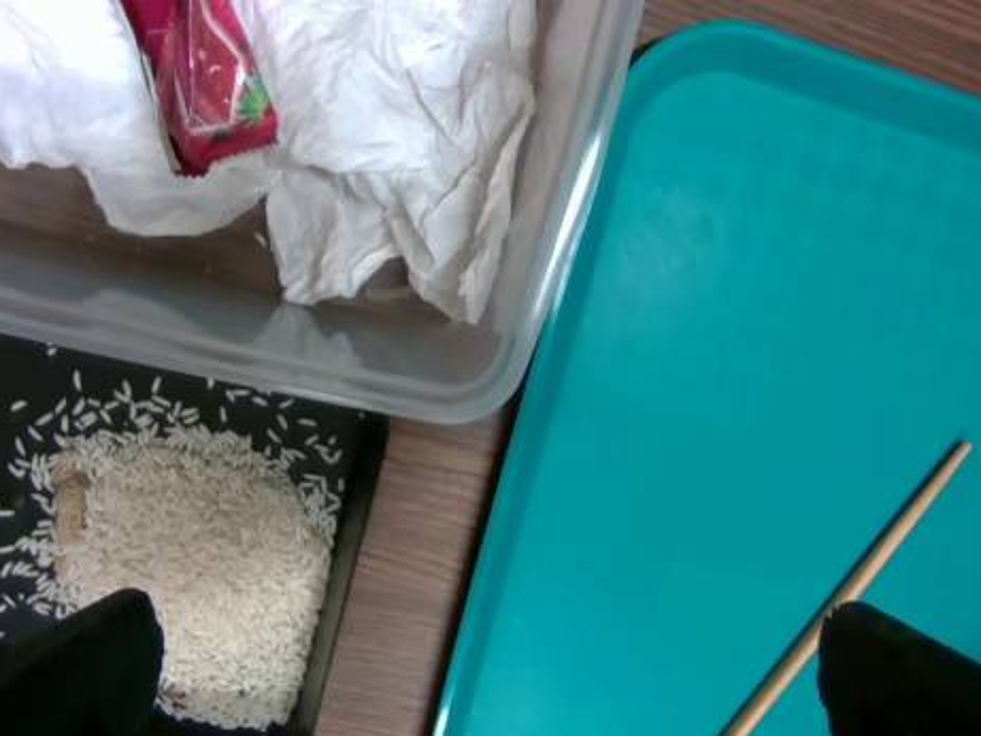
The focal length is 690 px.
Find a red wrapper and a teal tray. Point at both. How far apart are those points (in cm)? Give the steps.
Red wrapper: at (220, 120), depth ≈ 21.9 cm
Teal tray: at (867, 288), depth ≈ 28.9 cm
Difference across the image ≈ 24.8 cm
Depth difference = 28.9 − 21.9 = 7.0 cm
Distance = √(difference across the image² + depth difference²) = √(24.8² + 7.0²) = 25.8 cm
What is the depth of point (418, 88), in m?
0.233
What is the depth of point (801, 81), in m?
0.266
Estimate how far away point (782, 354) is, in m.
0.290
